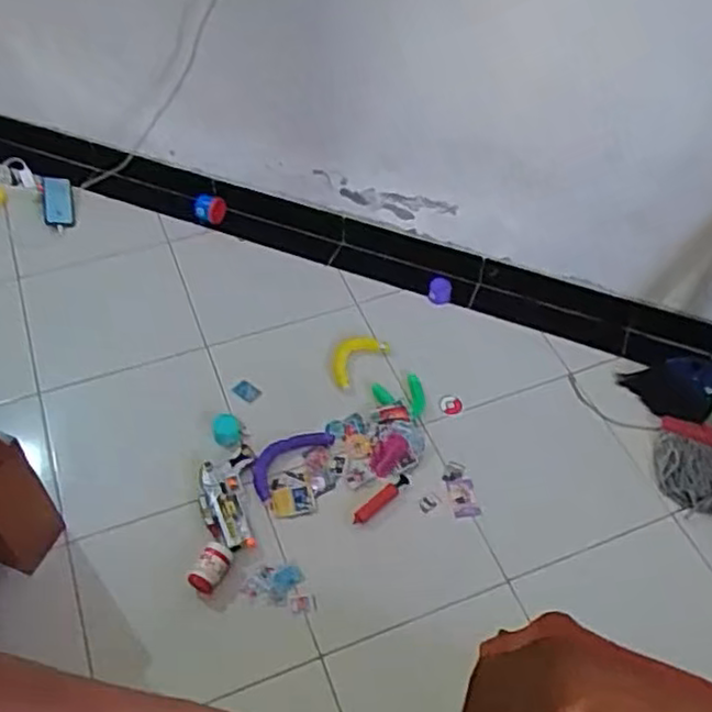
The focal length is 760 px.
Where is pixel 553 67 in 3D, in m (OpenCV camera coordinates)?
(0.348, -0.509, 1.340)

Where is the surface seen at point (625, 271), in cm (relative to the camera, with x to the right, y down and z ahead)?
(65.9, -20.5, 185.6)

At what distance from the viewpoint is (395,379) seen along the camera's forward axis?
174.4cm

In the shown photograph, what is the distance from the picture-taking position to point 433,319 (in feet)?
6.358

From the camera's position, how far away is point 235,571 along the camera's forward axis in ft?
4.870

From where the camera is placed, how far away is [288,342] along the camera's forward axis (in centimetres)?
181.5

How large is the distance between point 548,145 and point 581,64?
0.271 meters

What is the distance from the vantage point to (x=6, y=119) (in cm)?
216.4

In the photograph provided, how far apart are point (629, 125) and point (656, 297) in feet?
1.593

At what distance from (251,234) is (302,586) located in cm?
99.6

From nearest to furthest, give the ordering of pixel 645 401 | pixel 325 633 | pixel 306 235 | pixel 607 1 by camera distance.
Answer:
pixel 607 1 < pixel 325 633 < pixel 645 401 < pixel 306 235

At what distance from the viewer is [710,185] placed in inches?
64.12

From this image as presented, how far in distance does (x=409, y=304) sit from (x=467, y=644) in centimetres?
87.2

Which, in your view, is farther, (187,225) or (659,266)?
(187,225)

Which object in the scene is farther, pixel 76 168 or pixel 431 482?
pixel 76 168

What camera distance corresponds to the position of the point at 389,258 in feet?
6.639

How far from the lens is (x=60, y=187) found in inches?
80.28

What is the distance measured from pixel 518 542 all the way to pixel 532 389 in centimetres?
39.4

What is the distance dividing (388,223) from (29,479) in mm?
1067

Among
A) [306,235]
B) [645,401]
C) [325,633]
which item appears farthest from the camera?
[306,235]

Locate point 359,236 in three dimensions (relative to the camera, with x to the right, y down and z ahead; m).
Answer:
(0.010, -0.316, 2.015)

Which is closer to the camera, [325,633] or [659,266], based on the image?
[325,633]

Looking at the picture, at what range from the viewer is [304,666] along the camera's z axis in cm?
141.2
